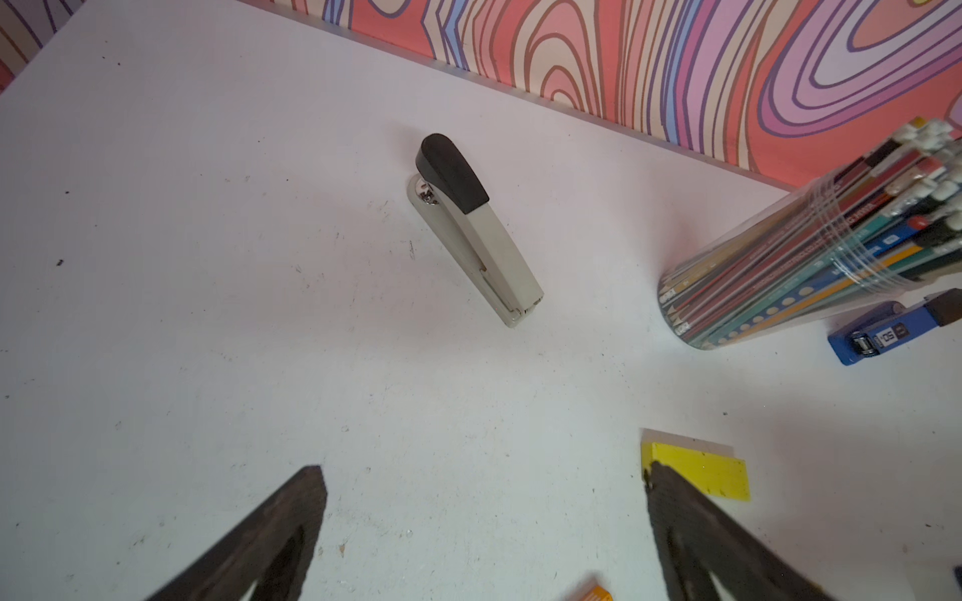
Which sits further from the lens, the yellow block located at (716, 474) or the pencil cup?
the yellow block
Tell me the actual length of the grey stapler.
139 millimetres
